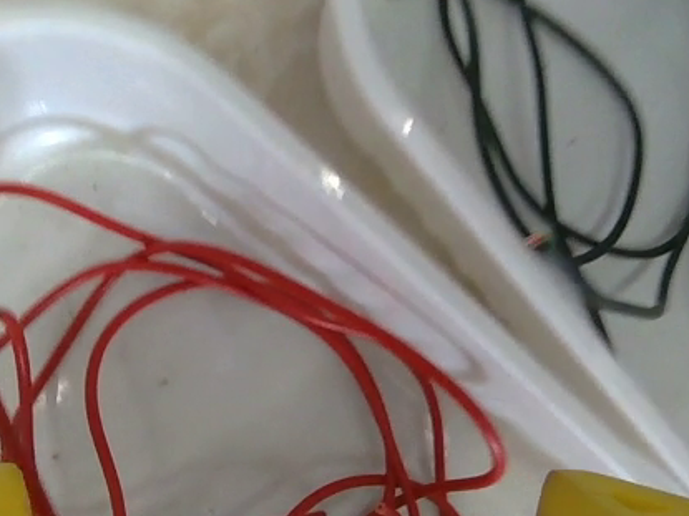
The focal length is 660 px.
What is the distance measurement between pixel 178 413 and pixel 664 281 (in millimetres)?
152

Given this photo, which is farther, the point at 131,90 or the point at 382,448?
the point at 382,448

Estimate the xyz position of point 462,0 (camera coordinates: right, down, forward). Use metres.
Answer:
(0.035, -0.076, 0.198)

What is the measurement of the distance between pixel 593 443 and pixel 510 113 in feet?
0.334

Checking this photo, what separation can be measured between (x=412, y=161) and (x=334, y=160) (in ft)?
0.214

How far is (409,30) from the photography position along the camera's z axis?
0.197m

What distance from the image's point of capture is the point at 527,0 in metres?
0.205

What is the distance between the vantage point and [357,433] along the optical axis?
0.194m

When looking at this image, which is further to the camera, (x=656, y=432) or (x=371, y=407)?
(x=371, y=407)

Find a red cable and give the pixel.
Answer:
(190, 407)

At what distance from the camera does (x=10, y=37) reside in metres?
0.115

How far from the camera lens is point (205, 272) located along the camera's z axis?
0.596ft

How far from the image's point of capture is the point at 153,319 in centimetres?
18.0

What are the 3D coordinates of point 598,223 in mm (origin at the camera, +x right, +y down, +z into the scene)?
(79, -11, 212)

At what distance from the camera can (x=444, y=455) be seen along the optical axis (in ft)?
0.650

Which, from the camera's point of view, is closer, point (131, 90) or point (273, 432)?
point (131, 90)

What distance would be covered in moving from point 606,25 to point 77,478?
0.688 feet

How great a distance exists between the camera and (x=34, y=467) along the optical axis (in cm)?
17.2
